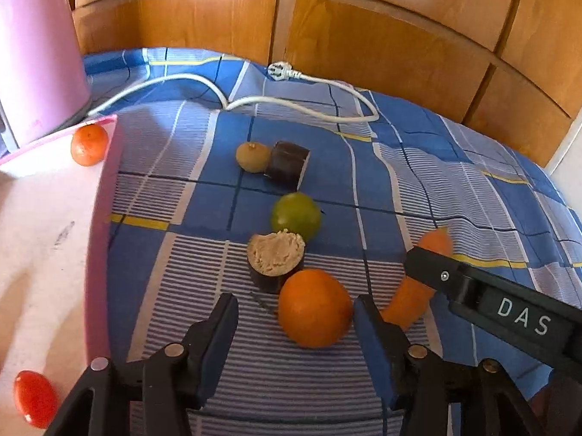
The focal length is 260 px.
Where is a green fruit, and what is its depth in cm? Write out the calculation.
Location: (295, 212)
Opposite edges: (273, 207), (320, 222)
Apparent span = √((320 - 273)² + (222 - 207)²) = 49 px
Physical span ≈ 3.0 cm
Distance from the camera = focal length × physical span / apparent span = 260 × 3.0 / 49 = 15.9 cm
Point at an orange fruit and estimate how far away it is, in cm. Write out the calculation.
Location: (314, 305)
Opposite edges: (285, 333), (341, 284)
Apparent span = √((341 - 285)² + (333 - 284)²) = 74 px
Physical span ≈ 3.6 cm
Distance from the camera = focal length × physical span / apparent span = 260 × 3.6 / 74 = 12.6 cm
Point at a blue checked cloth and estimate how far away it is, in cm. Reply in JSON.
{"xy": [291, 415], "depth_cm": 10.4}
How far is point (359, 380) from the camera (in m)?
0.121
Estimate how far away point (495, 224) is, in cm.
23.2
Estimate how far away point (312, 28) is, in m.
0.310
